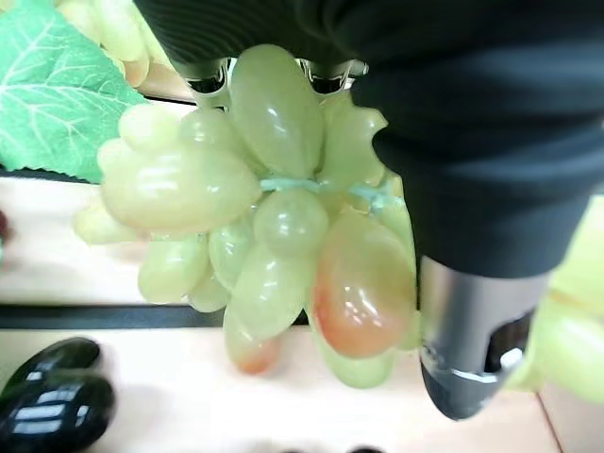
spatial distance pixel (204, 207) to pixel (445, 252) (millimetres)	62
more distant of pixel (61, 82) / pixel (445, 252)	pixel (61, 82)
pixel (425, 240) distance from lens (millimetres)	63
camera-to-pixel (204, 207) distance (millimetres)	82
